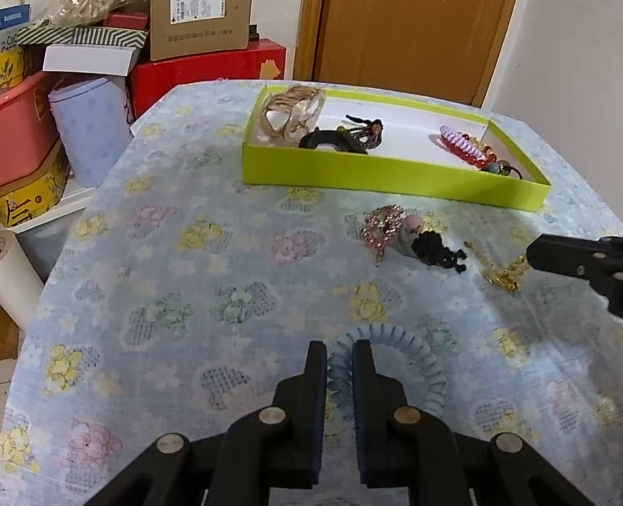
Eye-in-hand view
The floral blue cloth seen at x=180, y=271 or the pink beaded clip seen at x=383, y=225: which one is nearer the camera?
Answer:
the floral blue cloth
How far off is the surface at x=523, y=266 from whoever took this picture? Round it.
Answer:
20 centimeters
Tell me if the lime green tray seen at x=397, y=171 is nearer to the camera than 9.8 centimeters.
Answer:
no
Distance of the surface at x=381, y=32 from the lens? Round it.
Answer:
90 centimeters
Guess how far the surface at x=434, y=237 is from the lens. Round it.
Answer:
20 centimeters
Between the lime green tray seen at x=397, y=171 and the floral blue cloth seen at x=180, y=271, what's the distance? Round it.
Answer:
17 centimeters
